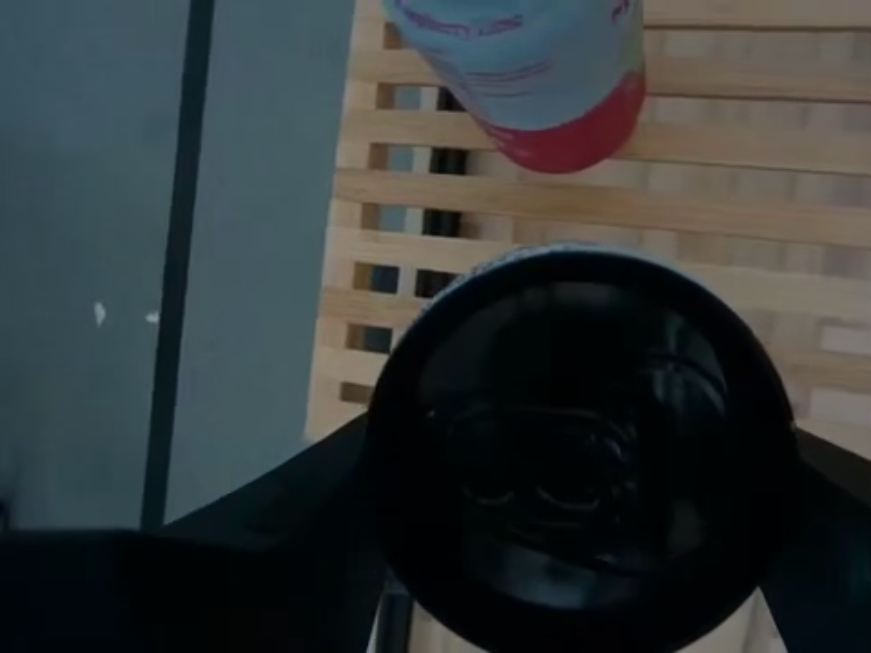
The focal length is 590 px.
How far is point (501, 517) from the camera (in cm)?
8.3
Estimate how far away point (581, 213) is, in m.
0.237
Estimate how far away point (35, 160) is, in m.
1.583
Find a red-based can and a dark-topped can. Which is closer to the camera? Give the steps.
Red-based can: pixel (521, 82), depth ≈ 15.0 cm
Dark-topped can: pixel (579, 447), depth ≈ 8.0 cm
Depths: 8.0 < 15.0
Closer to the camera: dark-topped can
